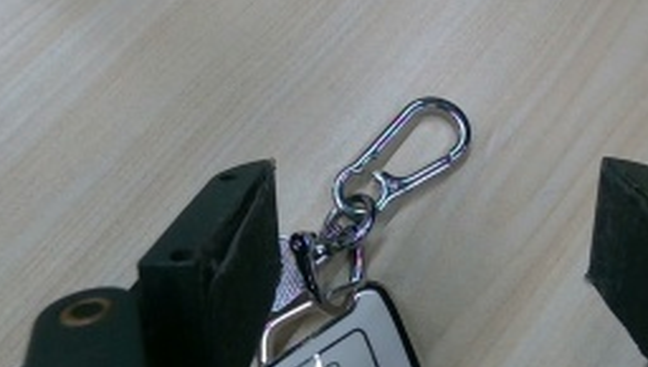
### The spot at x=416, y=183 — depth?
approximately 15.1cm

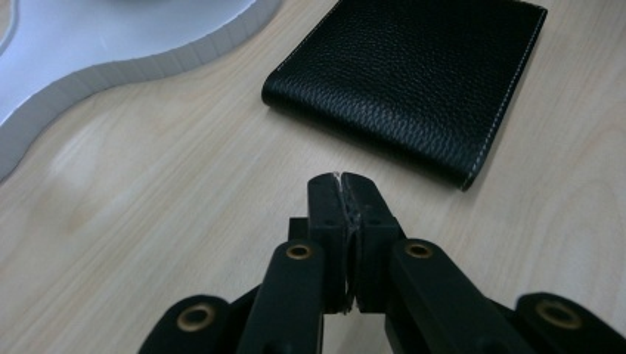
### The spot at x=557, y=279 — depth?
approximately 11.4cm

